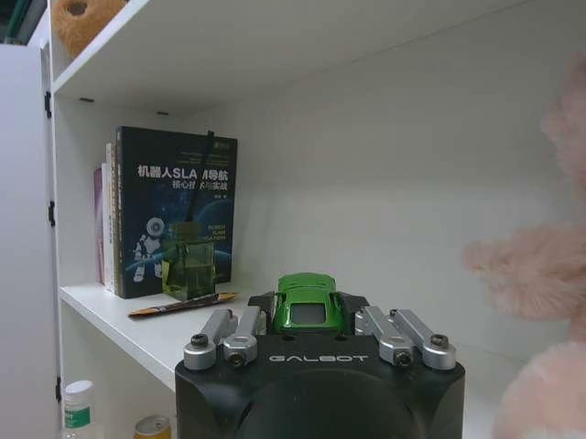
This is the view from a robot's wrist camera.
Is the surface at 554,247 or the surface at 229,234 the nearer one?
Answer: surface at 554,247
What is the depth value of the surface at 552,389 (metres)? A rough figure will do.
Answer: 0.16
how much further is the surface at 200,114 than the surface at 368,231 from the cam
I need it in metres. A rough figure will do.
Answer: 0.27
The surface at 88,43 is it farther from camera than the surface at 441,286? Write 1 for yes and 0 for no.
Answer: 1
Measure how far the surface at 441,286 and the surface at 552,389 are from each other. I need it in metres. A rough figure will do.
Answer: 0.22
